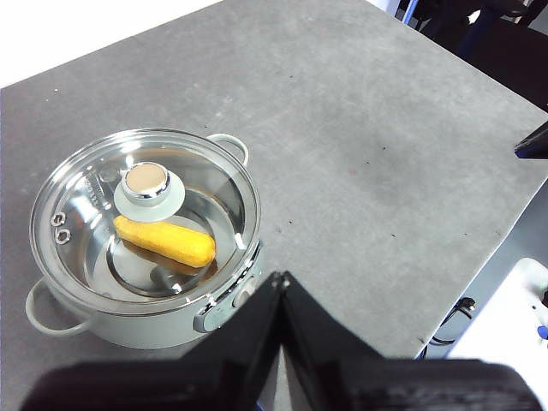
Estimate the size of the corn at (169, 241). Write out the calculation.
Real size ≈ 13.1 cm
Edge pixels: (115, 226), (214, 254)
Size in the image = sqrt((214 - 115)^2 + (254 - 226)^2) = 103 px
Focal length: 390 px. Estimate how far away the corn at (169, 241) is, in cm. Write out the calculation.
Depth = focal length * real size / size in the image = 390 * 13.1 / 103 = 49.6 cm
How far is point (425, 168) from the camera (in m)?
0.701
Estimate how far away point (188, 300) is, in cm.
38.8
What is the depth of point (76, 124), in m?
0.659
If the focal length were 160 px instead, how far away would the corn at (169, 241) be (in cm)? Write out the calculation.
Depth = focal length * real size / size in the image = 160 * 13.1 / 103 = 20.3 cm
